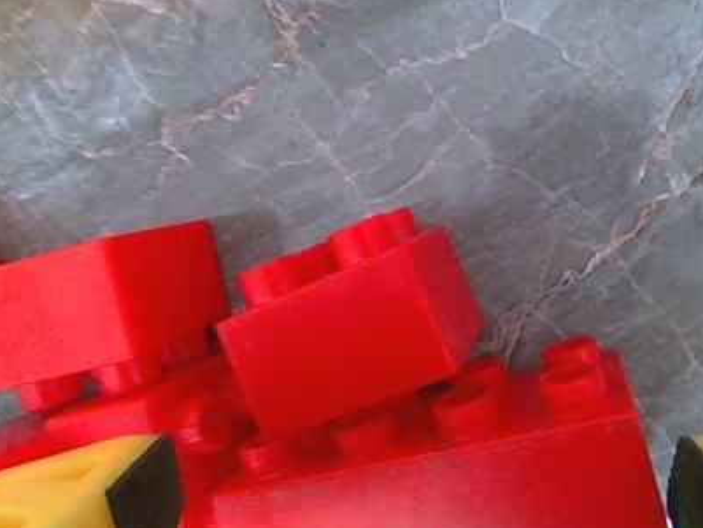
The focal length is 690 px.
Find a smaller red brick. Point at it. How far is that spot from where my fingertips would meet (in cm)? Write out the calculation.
Where the fingertips would meet: at (423, 467), depth ≈ 9.3 cm
Smaller red brick: at (355, 330), depth ≈ 9.5 cm
Ahead = object depth - fingertip depth = 9.5 - 9.3 = 0.2 cm
Right of the fingertips ≈ -1.0 cm
Down from the fingertips ≈ -1.8 cm
Total distance = sqrt(ahead^2 + right^2 + down^2) = sqrt(0.2^2 + (-1.0)^2 + (-1.8)^2) = 2.1 cm
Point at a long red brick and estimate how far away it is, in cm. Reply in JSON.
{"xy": [440, 506], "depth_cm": 9.4}
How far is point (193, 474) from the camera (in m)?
0.106
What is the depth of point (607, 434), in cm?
8.9
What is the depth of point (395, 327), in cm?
9.4
